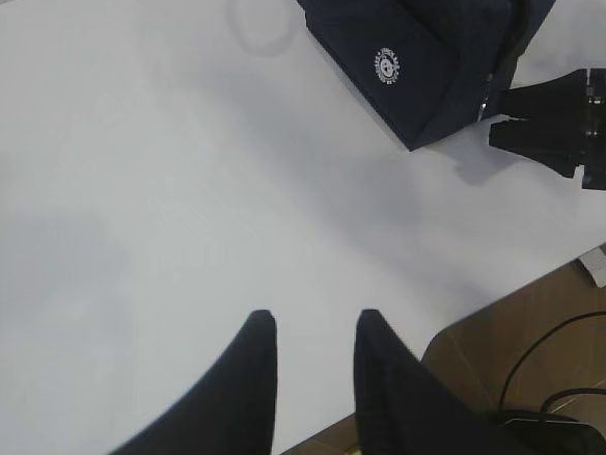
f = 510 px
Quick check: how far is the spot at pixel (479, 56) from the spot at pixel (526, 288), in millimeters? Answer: roughly 219 mm
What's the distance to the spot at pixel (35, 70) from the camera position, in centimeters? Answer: Looks like 61 cm.
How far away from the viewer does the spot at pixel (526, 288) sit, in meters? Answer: Close to 0.49 m.
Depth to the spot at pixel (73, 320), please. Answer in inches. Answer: Roughly 19 in.
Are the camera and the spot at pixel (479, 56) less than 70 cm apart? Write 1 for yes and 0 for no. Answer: 1
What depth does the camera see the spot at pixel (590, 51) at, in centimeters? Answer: It's 60 cm away.
